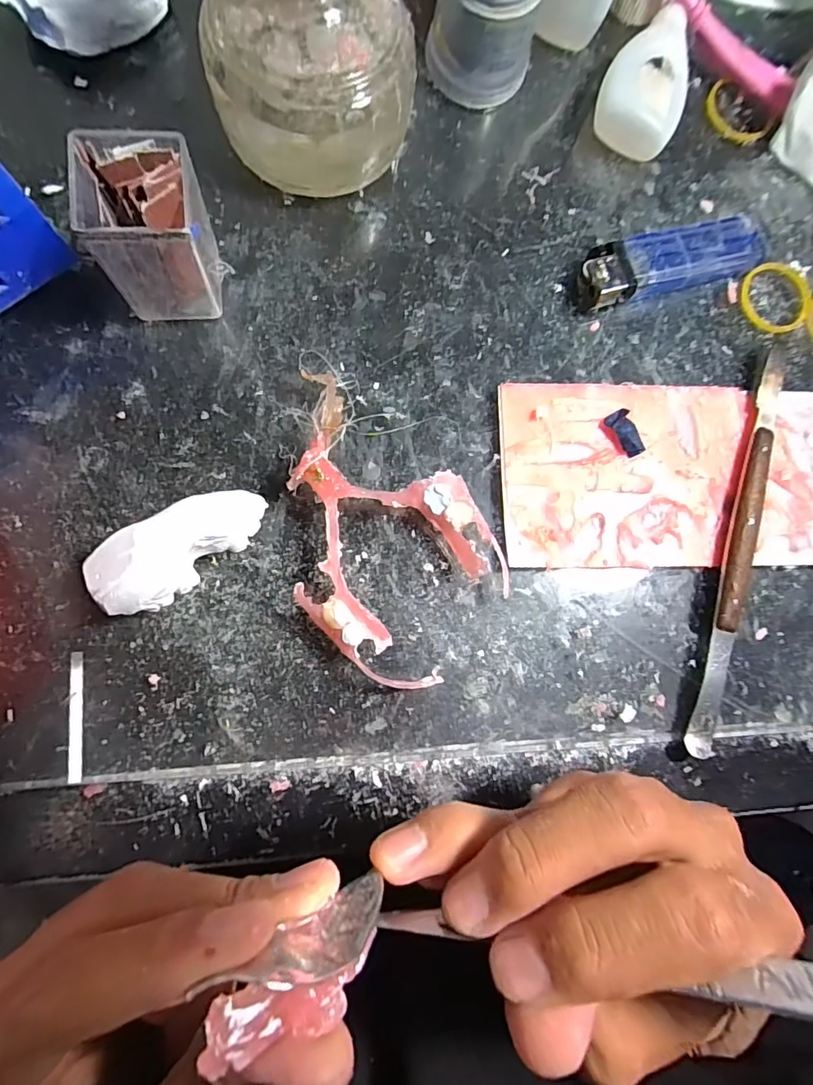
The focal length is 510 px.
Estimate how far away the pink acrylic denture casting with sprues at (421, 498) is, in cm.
19.1
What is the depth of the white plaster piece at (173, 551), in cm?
18.0
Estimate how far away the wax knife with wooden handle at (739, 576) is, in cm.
20.8
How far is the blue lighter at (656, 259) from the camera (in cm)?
21.9
